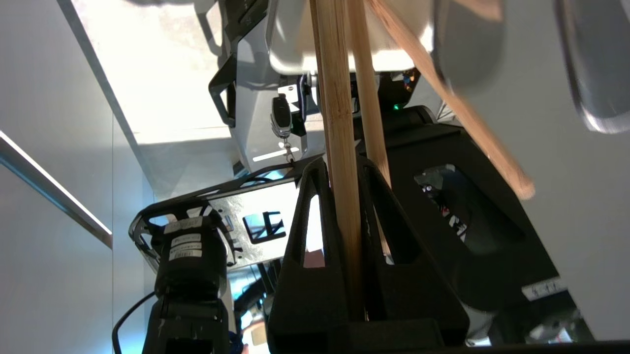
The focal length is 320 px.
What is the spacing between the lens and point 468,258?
0.305m

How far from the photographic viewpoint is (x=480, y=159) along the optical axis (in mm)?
414

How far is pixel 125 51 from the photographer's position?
0.765m

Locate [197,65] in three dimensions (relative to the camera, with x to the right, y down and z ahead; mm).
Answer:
(-309, -314, 856)

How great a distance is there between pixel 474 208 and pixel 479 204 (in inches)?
0.44

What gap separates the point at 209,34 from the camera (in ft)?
2.552

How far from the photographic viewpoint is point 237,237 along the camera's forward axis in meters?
0.472

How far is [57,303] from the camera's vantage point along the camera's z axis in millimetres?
414

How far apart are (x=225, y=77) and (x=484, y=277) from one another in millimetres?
551

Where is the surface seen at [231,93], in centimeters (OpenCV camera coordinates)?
(-16.9, -18.5, 66.1)

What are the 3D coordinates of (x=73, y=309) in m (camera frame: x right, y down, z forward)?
(-0.341, 0.183, 0.453)

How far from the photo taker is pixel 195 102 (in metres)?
0.985

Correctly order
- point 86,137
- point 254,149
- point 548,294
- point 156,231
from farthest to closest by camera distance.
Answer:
point 254,149, point 86,137, point 156,231, point 548,294

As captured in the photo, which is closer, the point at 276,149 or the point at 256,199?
the point at 256,199

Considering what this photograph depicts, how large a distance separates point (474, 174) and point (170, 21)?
717mm

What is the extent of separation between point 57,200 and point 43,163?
5.8 centimetres

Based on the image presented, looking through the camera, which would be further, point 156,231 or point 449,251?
point 156,231

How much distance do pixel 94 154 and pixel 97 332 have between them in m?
0.337

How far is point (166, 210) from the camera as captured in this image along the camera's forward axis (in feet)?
1.402

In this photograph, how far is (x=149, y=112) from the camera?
0.977 meters

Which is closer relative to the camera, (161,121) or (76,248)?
(76,248)

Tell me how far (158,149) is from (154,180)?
241mm

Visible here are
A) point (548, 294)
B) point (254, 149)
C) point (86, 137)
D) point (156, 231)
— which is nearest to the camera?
point (548, 294)
